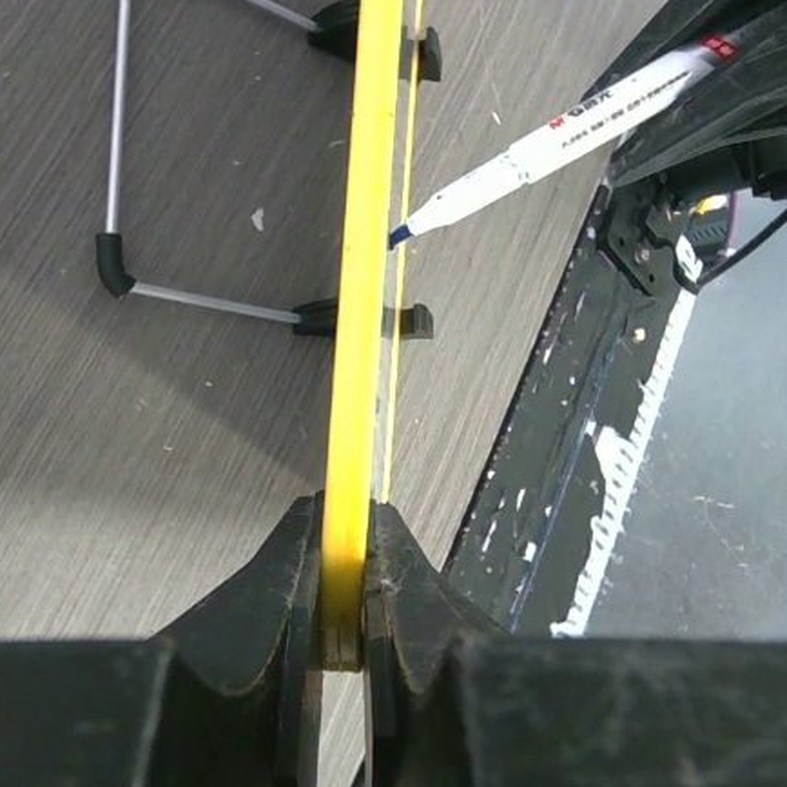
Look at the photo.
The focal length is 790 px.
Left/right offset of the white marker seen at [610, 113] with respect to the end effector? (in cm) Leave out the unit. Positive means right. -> 6.0
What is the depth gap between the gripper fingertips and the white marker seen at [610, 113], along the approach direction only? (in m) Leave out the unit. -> 0.082
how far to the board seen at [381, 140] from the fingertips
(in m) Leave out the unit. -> 0.069
